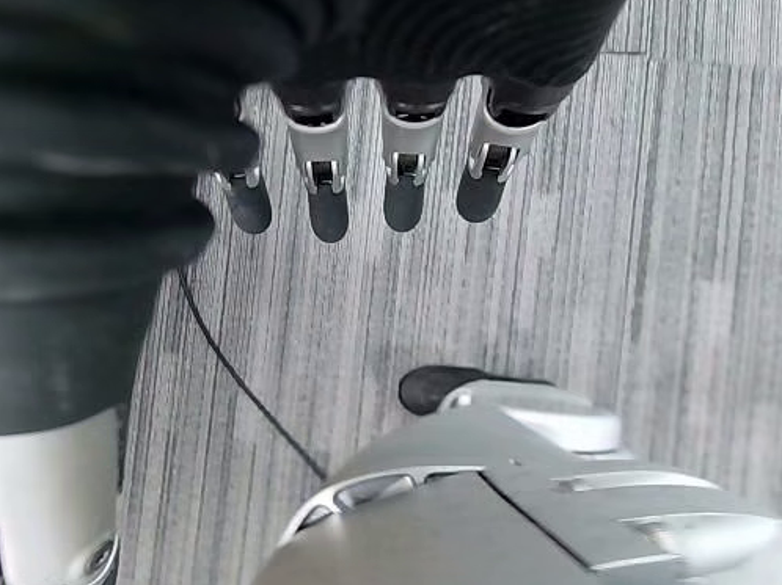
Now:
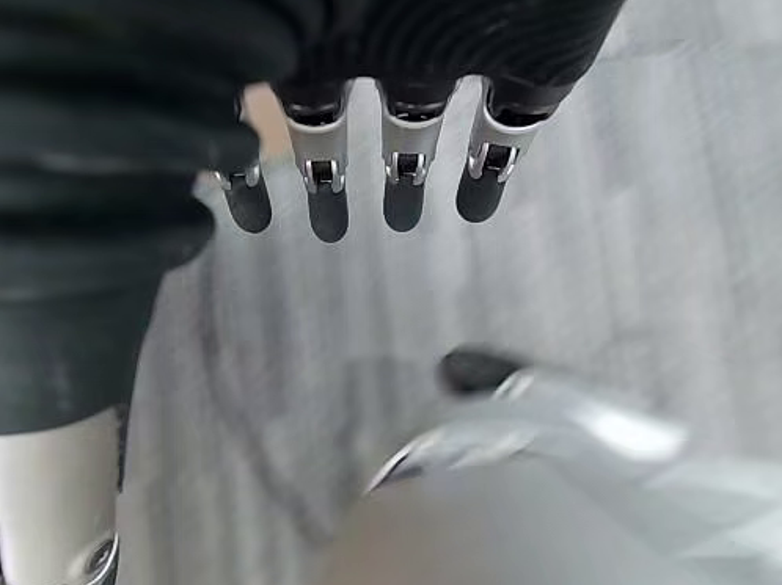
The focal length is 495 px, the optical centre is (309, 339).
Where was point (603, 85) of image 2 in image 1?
hidden
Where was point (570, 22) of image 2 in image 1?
on the gripper
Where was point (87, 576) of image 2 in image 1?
on the gripper
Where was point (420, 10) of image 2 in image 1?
on the gripper
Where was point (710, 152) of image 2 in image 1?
[637, 177]
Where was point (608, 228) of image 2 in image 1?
[521, 232]
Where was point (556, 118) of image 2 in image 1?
hidden
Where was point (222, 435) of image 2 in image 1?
hidden
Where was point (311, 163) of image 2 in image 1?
on the gripper
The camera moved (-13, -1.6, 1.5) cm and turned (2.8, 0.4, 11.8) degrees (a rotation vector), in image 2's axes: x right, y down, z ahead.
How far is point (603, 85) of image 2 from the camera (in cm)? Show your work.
Match in image 1: hidden, so can't triangulate
Depth ≈ 58.4 cm
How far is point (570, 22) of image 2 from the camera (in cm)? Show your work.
Match in image 1: it moves with the camera, so can't triangulate
Depth ≈ 7.2 cm
